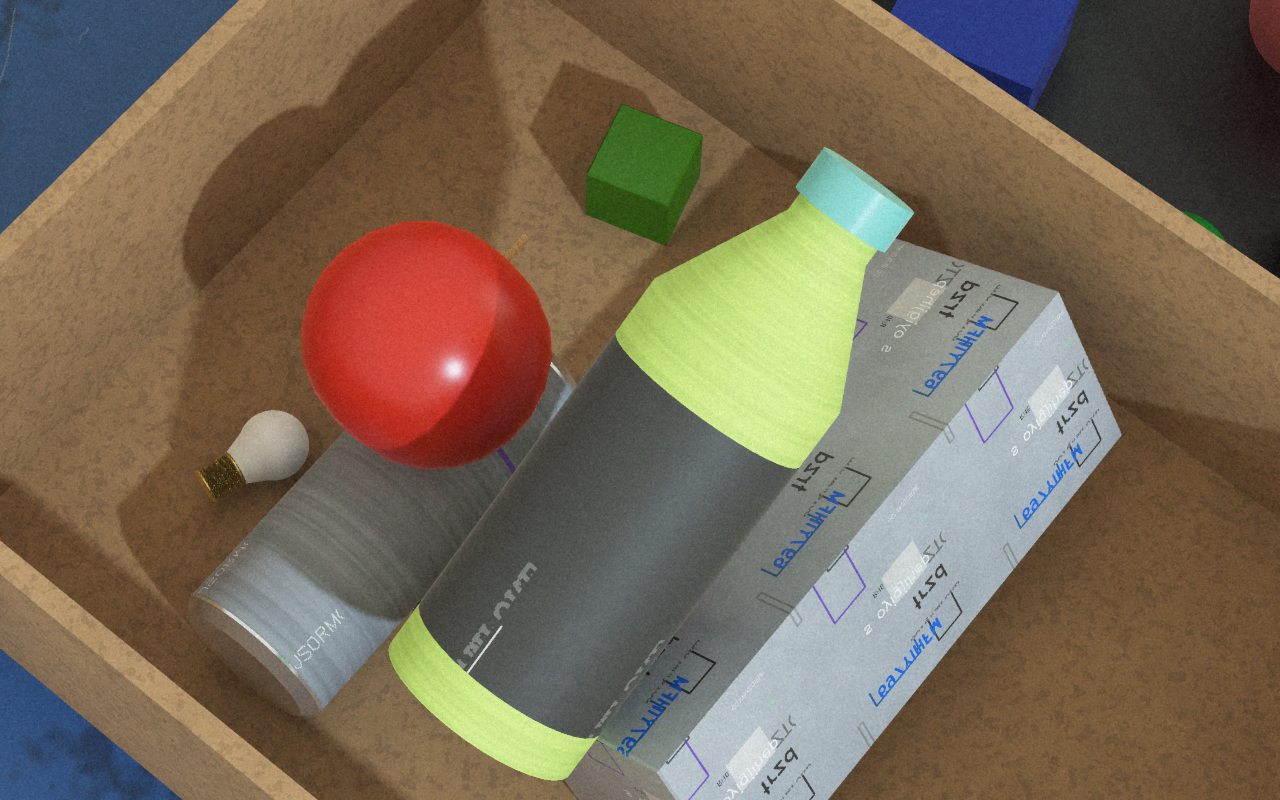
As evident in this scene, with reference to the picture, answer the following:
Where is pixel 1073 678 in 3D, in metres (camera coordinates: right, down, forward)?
(0.137, 0.088, 0.899)

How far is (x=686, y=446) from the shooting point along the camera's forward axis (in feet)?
2.459

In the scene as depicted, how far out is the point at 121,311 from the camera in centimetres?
90.8

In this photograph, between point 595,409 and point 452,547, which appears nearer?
point 595,409

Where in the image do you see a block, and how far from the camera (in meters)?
(643, 174), 0.936 meters

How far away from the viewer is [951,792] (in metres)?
0.883

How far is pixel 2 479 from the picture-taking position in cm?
91.2

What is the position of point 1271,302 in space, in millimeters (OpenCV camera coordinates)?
(183, -28, 825)

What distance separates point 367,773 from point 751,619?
0.147 metres

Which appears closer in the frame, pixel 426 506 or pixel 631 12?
pixel 426 506

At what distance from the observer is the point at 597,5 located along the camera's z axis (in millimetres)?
974

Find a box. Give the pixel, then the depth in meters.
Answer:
(870,542), 0.822 meters

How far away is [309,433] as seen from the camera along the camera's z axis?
92.9 cm

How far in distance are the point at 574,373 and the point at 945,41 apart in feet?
0.549

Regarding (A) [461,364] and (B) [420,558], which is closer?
(A) [461,364]

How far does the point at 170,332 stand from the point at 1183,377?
0.330 metres

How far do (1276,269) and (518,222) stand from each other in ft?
0.840

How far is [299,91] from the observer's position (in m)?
0.917

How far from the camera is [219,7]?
3.273ft
